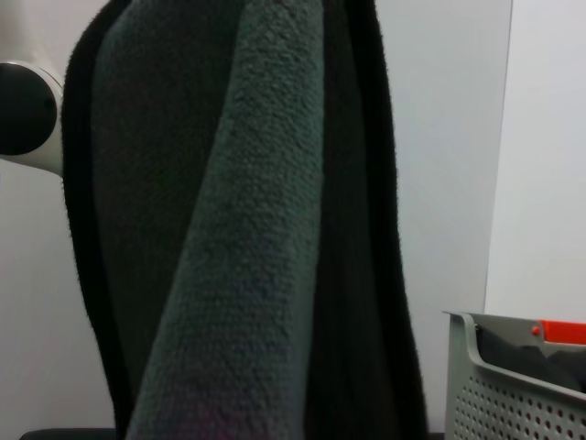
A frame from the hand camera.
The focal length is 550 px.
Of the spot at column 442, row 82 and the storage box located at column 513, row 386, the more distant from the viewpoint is the spot at column 442, row 82.
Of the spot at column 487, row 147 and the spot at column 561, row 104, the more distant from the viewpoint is the spot at column 487, row 147.
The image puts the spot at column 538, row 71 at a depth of eighty-two centimetres.
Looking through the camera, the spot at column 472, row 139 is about eighty-eight centimetres away.
